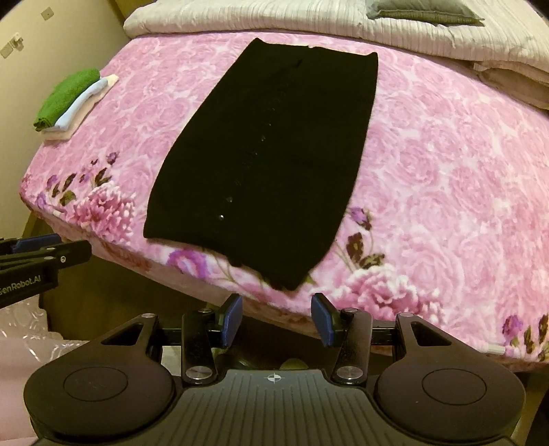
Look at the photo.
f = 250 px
Which of the spot at pixel (270, 314) and the spot at pixel (305, 28) is the camera farther from? Answer: spot at pixel (305, 28)
Is the spot at pixel (281, 243) at less than 9 inches from the camera? Write 1 for yes and 0 for no. Answer: 0
So which is further, the spot at pixel (281, 70) or the spot at pixel (376, 134)? Answer: spot at pixel (281, 70)
I need the actual distance from the spot at pixel (419, 323) to the spot at pixel (305, 28), not the on-screen one. Measure in inches. Just the number. Answer: 37.1
Using depth, how far is the spot at pixel (281, 243) from the spot at pixel (270, 314)? Measure in inches. Just the number. Answer: 5.0
distance from camera to the spot at pixel (290, 422)? Measure in inches. Just the number. Answer: 1.7
Calculate the distance from the spot at pixel (376, 134) to the spot at pixel (290, 422). Measure in inches. Just the number. Answer: 22.7
